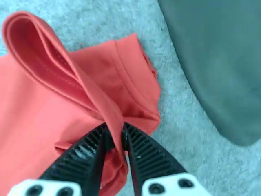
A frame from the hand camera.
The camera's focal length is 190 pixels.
In this image, the depth of the point at (190, 187) is roughly 2.9 inches.
The distance between the lens and the point at (148, 99) is 6.3 inches.
In camera coordinates, the grey shirt at (216, 61) has a depth of 6.7 inches.
The depth of the red shirt at (37, 118) is 6.3 inches.
The distance from the red shirt at (37, 118) to the point at (148, 99) is 3.8 inches.
Along the camera's viewing axis, the point at (252, 109) is 6.7 inches out.
The picture puts the point at (207, 59) at a depth of 6.7 inches.
Relative to the camera, the point at (64, 175) sits at a depth of 3.2 inches.
